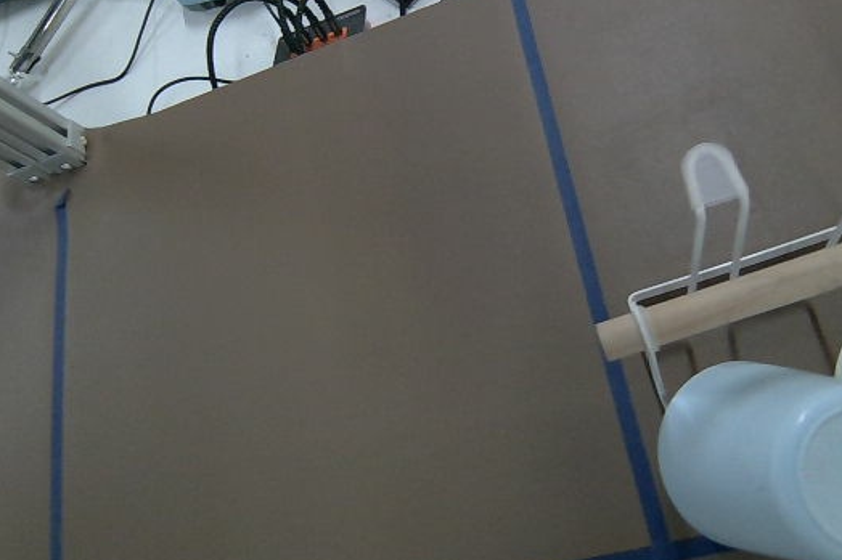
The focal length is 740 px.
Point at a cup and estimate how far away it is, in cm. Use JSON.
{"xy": [792, 464], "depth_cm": 23.0}
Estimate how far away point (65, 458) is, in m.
0.527
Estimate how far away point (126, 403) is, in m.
0.525
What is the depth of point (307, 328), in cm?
49.8
